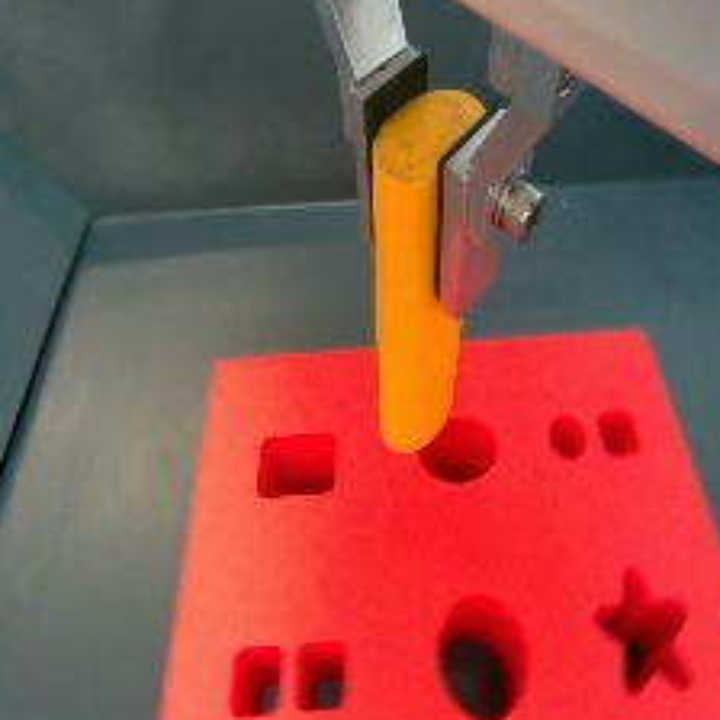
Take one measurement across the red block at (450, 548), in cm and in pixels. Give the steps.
Real size ~ 22.8 cm
Edge pixels: (188, 548), (718, 548)
Size in the image = 718 - 188 = 530 px
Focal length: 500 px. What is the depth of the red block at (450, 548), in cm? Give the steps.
Depth = focal length * real size / size in the image = 500 * 22.8 / 530 = 21.5 cm
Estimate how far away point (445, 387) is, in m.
0.180
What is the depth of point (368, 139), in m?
0.129
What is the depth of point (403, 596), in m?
0.205
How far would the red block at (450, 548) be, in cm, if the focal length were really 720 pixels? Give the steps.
Depth = focal length * real size / size in the image = 720 * 22.8 / 530 = 31.0 cm
